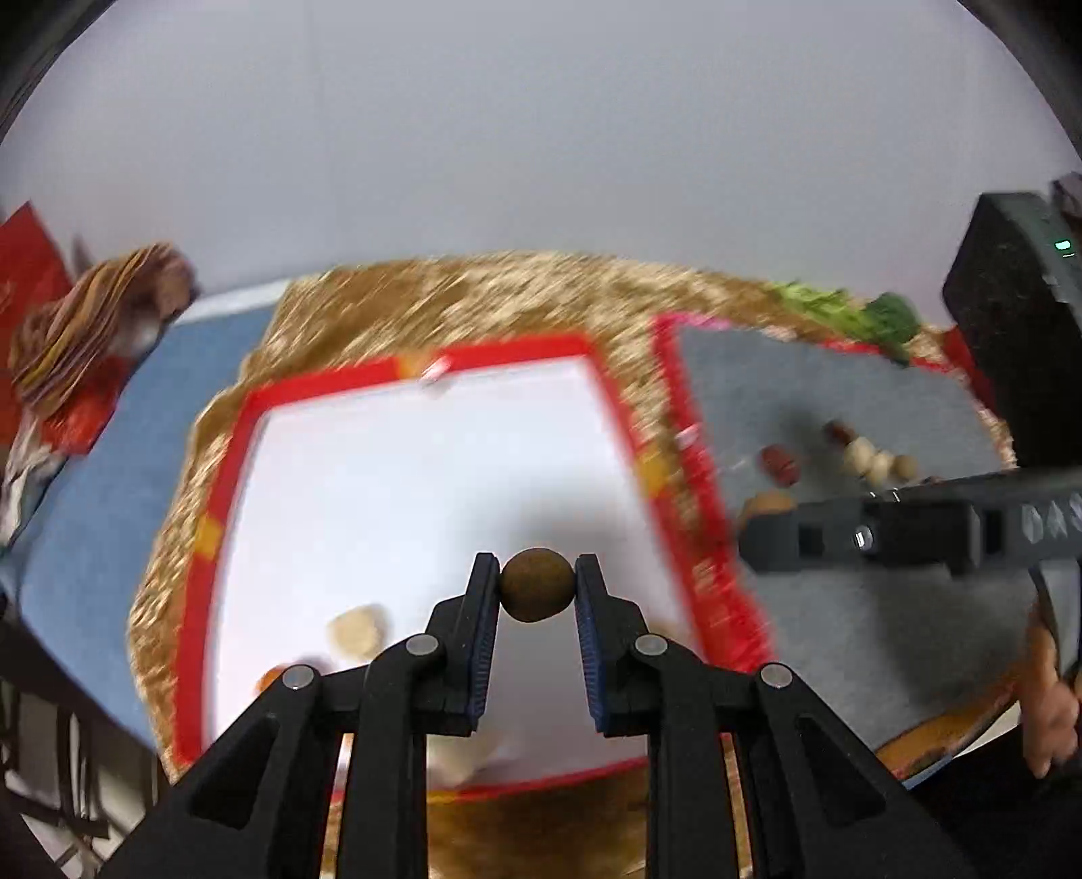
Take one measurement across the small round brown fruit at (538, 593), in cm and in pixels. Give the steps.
Physical size: about 2.0 cm
Edges: (533, 548), (541, 620)
Size in pixels = sqrt((541 - 533)^2 + (620 - 548)^2) = 72 px
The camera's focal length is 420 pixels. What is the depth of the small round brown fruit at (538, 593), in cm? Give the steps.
Depth = focal length * physical size / size in pixels = 420 * 2.0 / 72 = 11.7 cm
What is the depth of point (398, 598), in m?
0.19
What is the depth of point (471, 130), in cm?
30.7
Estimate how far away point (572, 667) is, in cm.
17.0
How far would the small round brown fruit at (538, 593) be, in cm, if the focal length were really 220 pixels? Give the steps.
Depth = focal length * physical size / size in pixels = 220 * 2.0 / 72 = 6.1 cm
